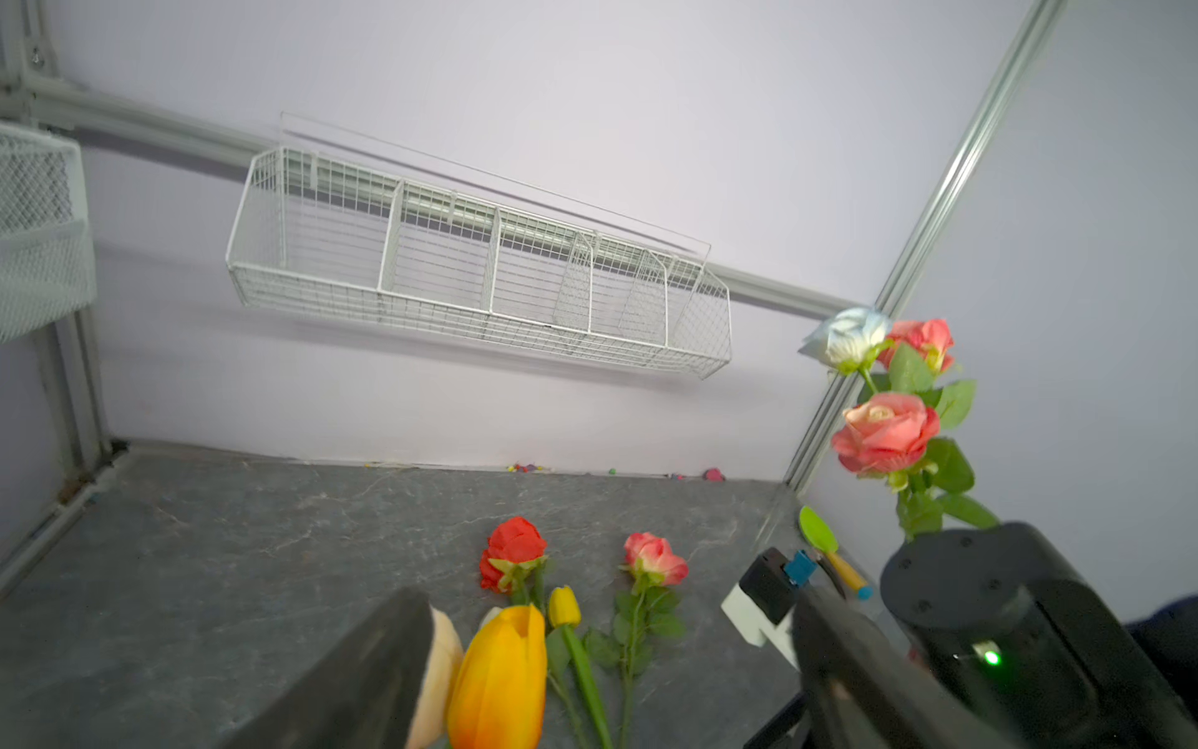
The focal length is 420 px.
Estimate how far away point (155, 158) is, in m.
0.453
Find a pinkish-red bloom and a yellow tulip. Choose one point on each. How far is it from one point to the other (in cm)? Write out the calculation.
Pinkish-red bloom: at (651, 557), depth ≈ 58.0 cm
Yellow tulip: at (563, 604), depth ≈ 49.2 cm
Offset in the image plane ≈ 11.3 cm
Depth offset = 58.0 - 49.2 = 8.8 cm
Straight-line distance = √(offset in the image plane² + depth offset²) = √(11.3² + 8.8²) = 14.3 cm
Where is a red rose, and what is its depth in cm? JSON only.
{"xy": [518, 544], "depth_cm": 52.8}
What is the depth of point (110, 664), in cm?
35.6
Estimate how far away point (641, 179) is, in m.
0.601
